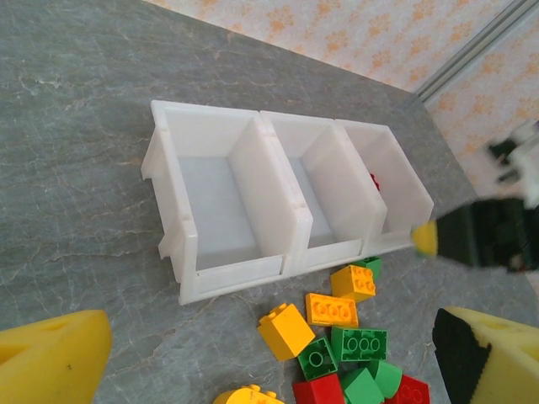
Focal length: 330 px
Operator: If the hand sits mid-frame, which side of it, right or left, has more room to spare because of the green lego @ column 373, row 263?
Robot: left
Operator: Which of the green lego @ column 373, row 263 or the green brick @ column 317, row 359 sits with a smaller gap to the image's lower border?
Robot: the green brick
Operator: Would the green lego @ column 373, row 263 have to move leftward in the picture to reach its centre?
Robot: yes
